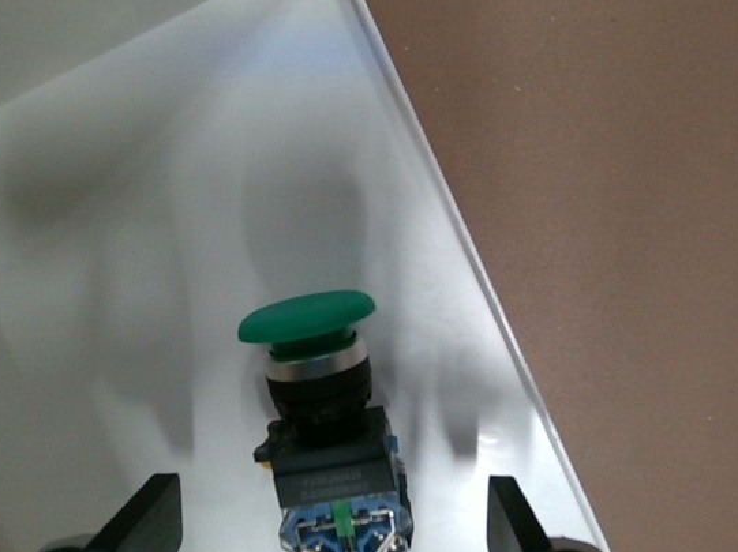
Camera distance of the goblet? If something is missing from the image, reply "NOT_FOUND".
NOT_FOUND
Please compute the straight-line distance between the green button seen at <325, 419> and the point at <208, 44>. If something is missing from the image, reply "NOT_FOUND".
about 11.6cm
